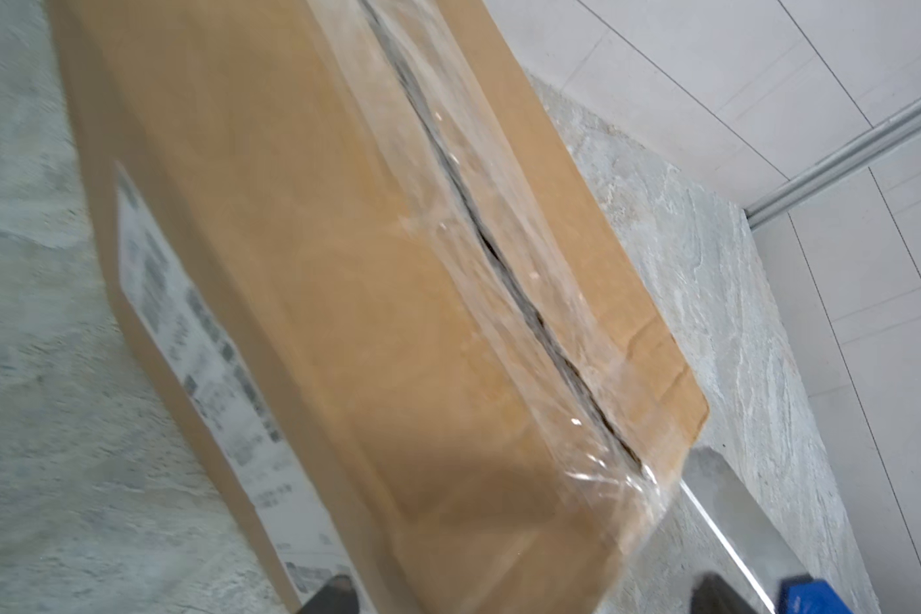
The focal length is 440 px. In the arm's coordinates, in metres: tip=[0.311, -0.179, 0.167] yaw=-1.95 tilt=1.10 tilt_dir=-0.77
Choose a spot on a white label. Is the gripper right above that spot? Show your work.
White label: pixel (200, 333)
Going straight down, the gripper lands at: (512, 599)
Error right in the image ≈ -0.071 m
Error up in the image ≈ 0.057 m
Image right, in the arm's axes = (cos(yaw), sin(yaw)) = (cos(-1.95), sin(-1.95)) = (-0.370, -0.929)
Image up, in the arm's axes = (-sin(yaw), cos(yaw)) = (0.929, -0.370)
Move = error right × image right + error up × image up = -0.071 × (-0.370, -0.929) + 0.057 × (0.929, -0.370) = (0.079, 0.045) m
Goal = tip + move = (0.311, -0.179) + (0.079, 0.045) = (0.390, -0.134) m
Distance to move = √(0.079² + 0.045²) = 0.091 m
Lined up (within 0.02 m)? 0.091 ≥ 0.02, so no
